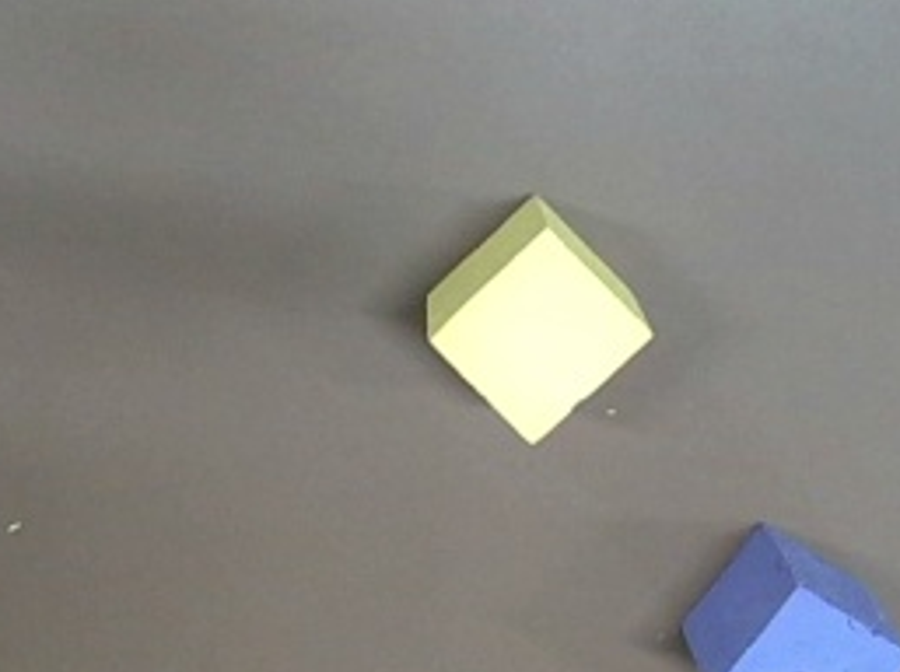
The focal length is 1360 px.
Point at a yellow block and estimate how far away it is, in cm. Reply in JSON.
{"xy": [537, 323], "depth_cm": 50.2}
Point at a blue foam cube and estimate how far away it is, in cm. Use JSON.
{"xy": [786, 610], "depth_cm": 52.9}
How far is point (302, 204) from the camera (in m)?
0.552
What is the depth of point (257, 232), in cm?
55.4
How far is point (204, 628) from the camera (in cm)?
59.2
